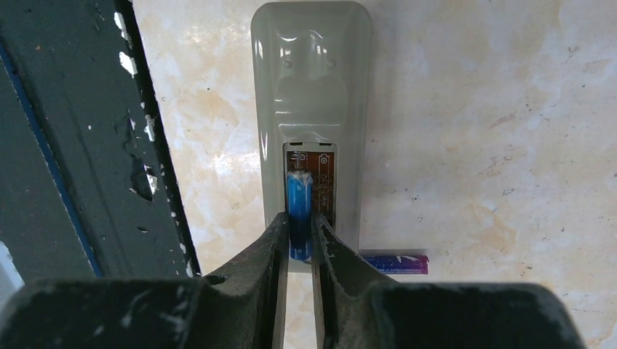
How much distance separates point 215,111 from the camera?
0.157 m

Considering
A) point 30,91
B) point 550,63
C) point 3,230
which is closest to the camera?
point 550,63

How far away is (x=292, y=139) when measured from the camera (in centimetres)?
13.6

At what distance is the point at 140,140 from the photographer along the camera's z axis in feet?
0.540

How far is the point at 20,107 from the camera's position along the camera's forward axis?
0.156 metres

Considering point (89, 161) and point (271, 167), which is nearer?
point (271, 167)

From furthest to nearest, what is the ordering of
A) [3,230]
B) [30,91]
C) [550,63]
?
1. [3,230]
2. [30,91]
3. [550,63]

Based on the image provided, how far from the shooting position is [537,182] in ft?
0.519

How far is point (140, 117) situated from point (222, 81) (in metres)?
0.048

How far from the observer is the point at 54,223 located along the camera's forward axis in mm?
185

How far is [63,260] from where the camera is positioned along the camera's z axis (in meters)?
0.197

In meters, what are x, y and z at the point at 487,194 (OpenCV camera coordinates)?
(0.094, 0.009, 0.163)

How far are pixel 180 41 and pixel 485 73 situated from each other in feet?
0.456

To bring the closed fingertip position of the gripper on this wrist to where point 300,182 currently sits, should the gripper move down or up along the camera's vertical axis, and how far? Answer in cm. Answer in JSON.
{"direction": "up", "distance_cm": 1.8}

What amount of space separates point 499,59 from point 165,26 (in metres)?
0.150

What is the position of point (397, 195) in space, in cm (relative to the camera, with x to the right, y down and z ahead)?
(4.7, 1.0, 16.8)

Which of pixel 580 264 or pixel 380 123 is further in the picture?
pixel 580 264

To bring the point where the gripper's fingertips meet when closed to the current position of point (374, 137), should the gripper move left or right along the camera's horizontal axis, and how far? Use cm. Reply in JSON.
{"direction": "right", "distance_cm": 3.6}

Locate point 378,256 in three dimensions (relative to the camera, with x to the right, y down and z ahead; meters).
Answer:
(0.041, 0.046, 0.183)

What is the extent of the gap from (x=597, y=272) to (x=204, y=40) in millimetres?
245

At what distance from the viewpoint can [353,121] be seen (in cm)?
13.4

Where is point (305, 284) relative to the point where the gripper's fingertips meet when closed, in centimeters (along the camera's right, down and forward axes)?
(0.2, 4.8, 5.0)

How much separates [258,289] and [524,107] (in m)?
0.146

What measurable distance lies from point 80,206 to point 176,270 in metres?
0.068

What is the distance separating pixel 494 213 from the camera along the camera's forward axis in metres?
0.167

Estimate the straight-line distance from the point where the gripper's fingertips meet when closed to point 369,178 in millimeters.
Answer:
44
